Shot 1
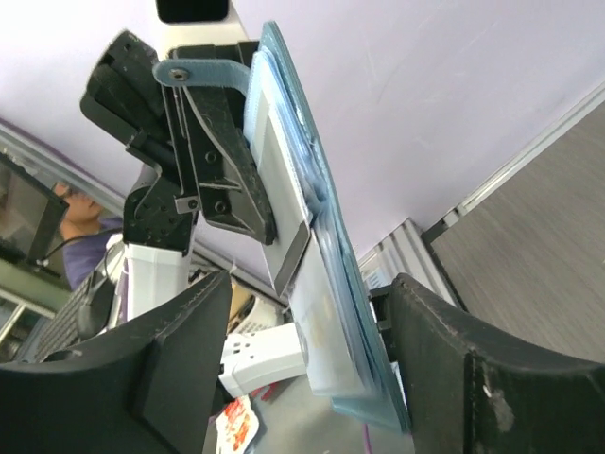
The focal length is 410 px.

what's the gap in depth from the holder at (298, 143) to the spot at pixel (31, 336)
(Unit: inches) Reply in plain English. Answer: Relative to the camera, the spot at pixel (31, 336) is deeper than the holder at (298, 143) by 134.8 inches.
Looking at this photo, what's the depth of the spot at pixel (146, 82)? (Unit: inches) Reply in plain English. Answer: Relative to the camera, the spot at pixel (146, 82) sits at a depth of 12.2 inches.
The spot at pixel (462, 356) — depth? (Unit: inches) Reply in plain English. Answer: The distance between the camera and the spot at pixel (462, 356) comes out to 3.0 inches.
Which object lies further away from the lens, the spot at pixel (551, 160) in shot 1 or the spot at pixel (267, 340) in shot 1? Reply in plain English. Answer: Of the spot at pixel (551, 160) in shot 1 and the spot at pixel (267, 340) in shot 1, the camera is farther from the spot at pixel (551, 160) in shot 1.
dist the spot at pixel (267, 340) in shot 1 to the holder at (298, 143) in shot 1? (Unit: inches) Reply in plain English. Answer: The distance from the spot at pixel (267, 340) in shot 1 to the holder at (298, 143) in shot 1 is 14.8 inches.
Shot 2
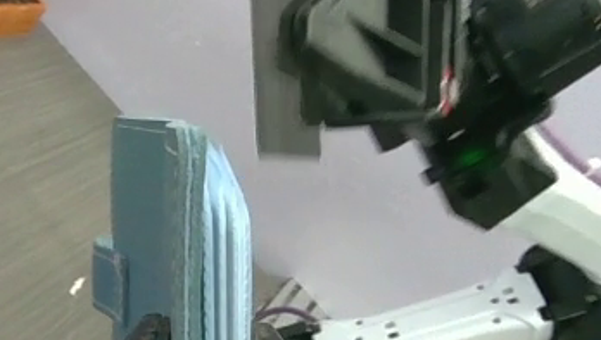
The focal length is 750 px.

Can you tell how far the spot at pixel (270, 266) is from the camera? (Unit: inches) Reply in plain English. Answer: In this image, the depth of the spot at pixel (270, 266) is roughly 38.7 inches.
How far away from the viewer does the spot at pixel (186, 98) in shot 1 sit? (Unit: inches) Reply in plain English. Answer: The depth of the spot at pixel (186, 98) in shot 1 is 9.1 inches.
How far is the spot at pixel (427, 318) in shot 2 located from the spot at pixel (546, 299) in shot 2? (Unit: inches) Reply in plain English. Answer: The spot at pixel (546, 299) in shot 2 lies at a distance from the spot at pixel (427, 318) in shot 2 of about 3.8 inches.
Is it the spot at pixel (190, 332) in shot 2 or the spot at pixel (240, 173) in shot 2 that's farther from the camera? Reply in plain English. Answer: From the camera's viewpoint, the farther of the spot at pixel (190, 332) in shot 2 and the spot at pixel (240, 173) in shot 2 is the spot at pixel (240, 173) in shot 2.
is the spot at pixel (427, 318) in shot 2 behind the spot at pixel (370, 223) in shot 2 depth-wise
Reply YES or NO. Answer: NO.
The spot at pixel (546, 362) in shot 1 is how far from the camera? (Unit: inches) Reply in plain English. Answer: As far as I can tell, the spot at pixel (546, 362) in shot 1 is 2.6 inches from the camera.
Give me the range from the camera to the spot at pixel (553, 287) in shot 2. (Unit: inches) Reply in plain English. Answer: Looking through the camera, the spot at pixel (553, 287) in shot 2 is about 24.6 inches away.
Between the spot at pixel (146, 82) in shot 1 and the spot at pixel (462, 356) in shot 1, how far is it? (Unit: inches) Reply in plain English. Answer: As the crow flies, the spot at pixel (462, 356) in shot 1 to the spot at pixel (146, 82) in shot 1 is 12.1 inches.
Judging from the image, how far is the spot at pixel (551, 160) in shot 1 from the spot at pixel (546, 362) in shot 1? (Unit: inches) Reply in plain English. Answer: Taking depth into account, the spot at pixel (551, 160) in shot 1 and the spot at pixel (546, 362) in shot 1 are 24.8 inches apart.
